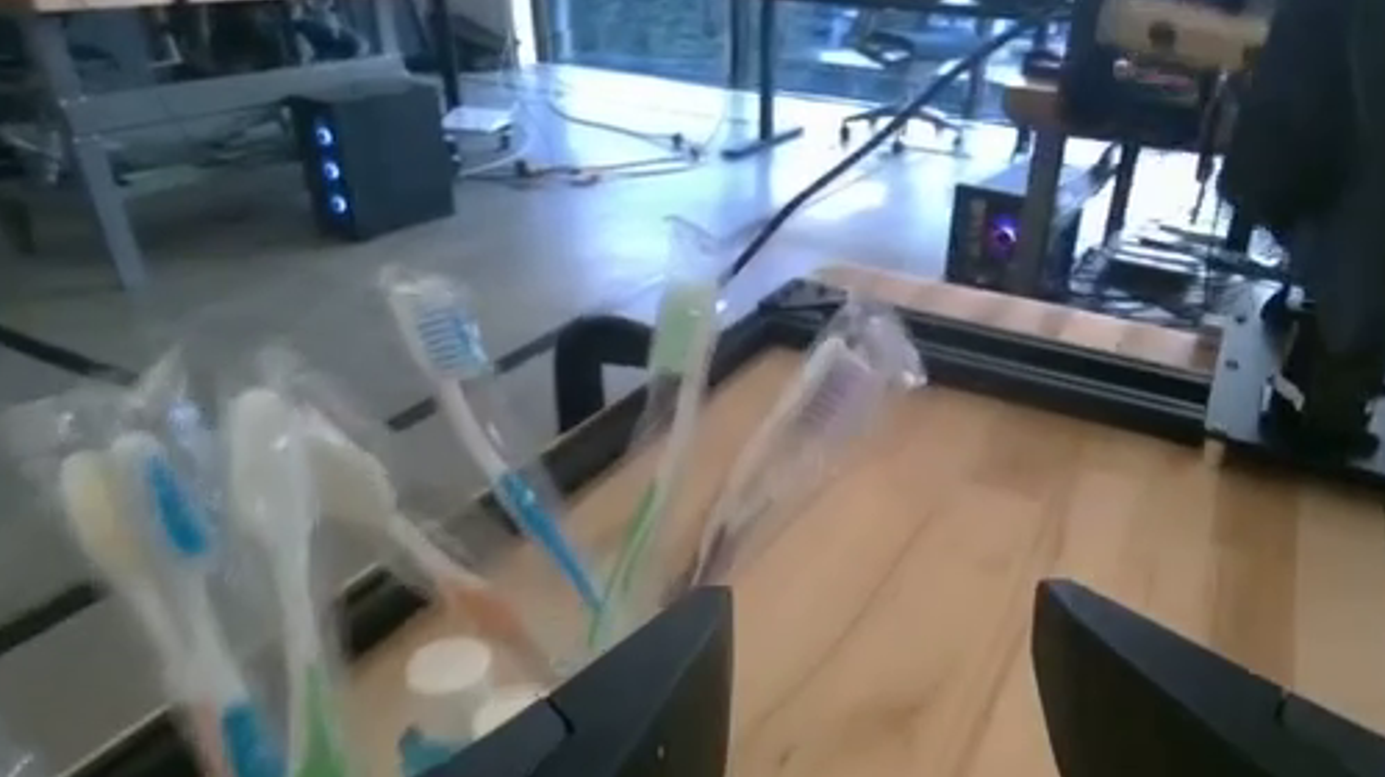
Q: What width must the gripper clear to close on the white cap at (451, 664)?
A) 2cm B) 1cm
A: A
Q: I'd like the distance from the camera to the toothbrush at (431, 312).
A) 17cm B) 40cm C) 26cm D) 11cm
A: C
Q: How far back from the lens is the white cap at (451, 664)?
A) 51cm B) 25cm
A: B
